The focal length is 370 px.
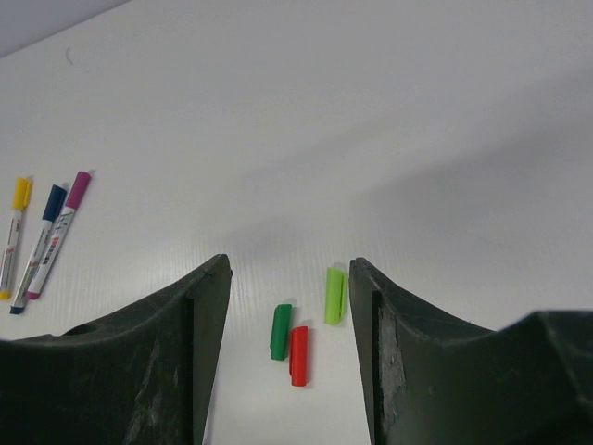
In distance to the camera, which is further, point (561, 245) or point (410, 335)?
point (561, 245)

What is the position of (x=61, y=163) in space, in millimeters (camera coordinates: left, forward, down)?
(284, 423, -66)

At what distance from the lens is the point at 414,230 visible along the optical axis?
0.909ft

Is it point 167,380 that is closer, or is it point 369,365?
point 167,380

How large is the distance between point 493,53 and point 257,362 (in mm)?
319

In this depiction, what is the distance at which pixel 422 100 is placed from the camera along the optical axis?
0.31m

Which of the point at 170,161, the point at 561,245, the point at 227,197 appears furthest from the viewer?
the point at 170,161

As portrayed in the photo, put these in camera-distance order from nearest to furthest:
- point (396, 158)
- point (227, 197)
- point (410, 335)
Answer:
point (410, 335)
point (396, 158)
point (227, 197)

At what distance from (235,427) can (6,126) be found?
49.0 cm

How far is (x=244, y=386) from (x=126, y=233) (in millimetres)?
192

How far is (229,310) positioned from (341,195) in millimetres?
133

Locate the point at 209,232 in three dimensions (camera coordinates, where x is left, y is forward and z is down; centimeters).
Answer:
(8.5, 33.1, 1.1)

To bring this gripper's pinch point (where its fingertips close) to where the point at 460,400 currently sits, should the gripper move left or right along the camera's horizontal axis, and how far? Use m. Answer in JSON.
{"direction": "right", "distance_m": 0.027}

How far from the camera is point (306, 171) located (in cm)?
32.2

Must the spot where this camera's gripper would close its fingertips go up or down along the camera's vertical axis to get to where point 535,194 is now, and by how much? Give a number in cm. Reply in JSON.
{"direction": "up", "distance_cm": 3.5}

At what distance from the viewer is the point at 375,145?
31.0 cm

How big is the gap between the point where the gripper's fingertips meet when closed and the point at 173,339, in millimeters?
72

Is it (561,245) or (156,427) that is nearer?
(156,427)

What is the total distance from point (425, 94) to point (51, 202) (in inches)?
15.69

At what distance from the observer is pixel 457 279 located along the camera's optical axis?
0.844 feet

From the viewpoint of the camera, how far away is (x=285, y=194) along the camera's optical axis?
320 mm

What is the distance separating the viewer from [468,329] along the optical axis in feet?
0.25

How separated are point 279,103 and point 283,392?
0.26 m

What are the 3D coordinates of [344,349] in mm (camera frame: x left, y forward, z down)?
(-30, 264, 94)

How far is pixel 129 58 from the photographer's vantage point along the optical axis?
0.45 metres

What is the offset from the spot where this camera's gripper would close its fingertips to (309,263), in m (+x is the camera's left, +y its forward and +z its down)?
(-0.007, 0.144, 0.018)

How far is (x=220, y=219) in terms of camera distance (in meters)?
0.33
